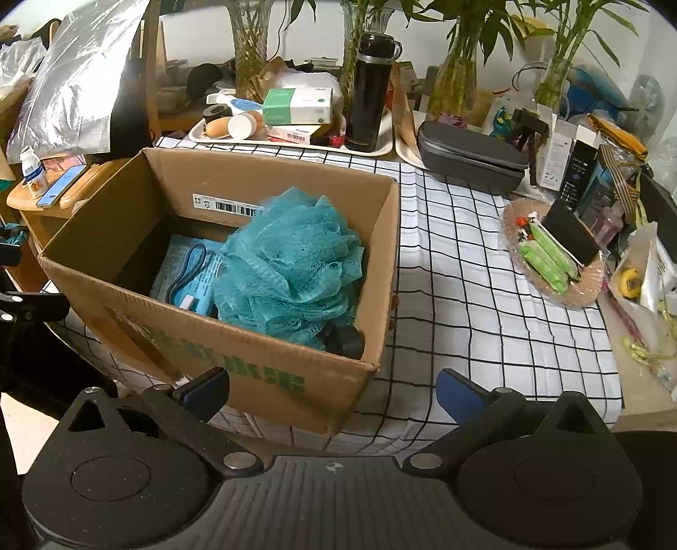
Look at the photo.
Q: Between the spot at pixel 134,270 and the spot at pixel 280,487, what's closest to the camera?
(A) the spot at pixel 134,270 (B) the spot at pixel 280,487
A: B
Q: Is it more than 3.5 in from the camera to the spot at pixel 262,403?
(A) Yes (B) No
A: A
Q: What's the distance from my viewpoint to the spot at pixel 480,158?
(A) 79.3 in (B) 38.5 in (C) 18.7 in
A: C
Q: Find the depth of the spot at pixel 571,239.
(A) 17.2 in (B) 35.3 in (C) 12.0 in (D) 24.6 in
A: A
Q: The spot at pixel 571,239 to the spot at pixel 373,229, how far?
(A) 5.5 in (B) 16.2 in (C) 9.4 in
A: B
